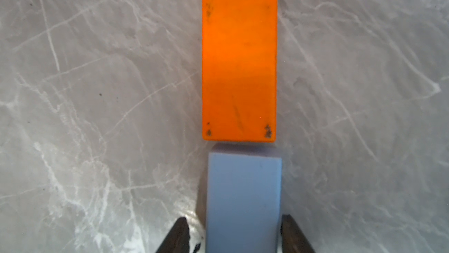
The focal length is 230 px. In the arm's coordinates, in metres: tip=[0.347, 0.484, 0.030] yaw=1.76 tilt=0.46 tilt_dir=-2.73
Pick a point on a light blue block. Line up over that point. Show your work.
Light blue block: at (243, 183)
Where the gripper would land: (237, 230)
Offset right in the picture ≈ 0.003 m
Offset up in the picture ≈ 0.020 m
Picture right, in the arm's axes = (cos(yaw), sin(yaw)) = (cos(1.76), sin(1.76)) = (-0.188, 0.982)
Picture up, in the arm's axes = (-sin(yaw), cos(yaw)) = (-0.982, -0.188)
Move = offset right · picture right + offset up · picture up = 0.003 · (-0.188, 0.982) + 0.020 · (-0.982, -0.188) = (-0.020, -0.001) m
Goal = tip + move = (0.347, 0.484) + (-0.020, -0.001) = (0.327, 0.483) m
Distance to move = √((-0.020)² + (-0.001)²) = 0.02002 m
Lined up before the move (within 0.02 m)? 0.02002 ≥ 0.02, so no
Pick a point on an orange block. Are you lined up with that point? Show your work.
Orange block: at (239, 20)
Where the gripper would land: (237, 230)
Offset right in the picture ≈ 0.001 m
Offset up in the picture ≈ 0.077 m
Picture right, in the arm's axes = (cos(yaw), sin(yaw)) = (cos(1.76), sin(1.76)) = (-0.188, 0.982)
Picture up, in the arm's axes = (-sin(yaw), cos(yaw)) = (-0.982, -0.188)
Move = offset right · picture right + offset up · picture up = 0.001 · (-0.188, 0.982) + 0.077 · (-0.982, -0.188) = (-0.076, -0.013) m
Goal = tip + move = (0.347, 0.484) + (-0.076, -0.013) = (0.271, 0.471) m
Distance to move = √((-0.076)² + (-0.013)²) = 0.077 m
Lined up (within 0.02 m)? 0.077 ≥ 0.02, so no
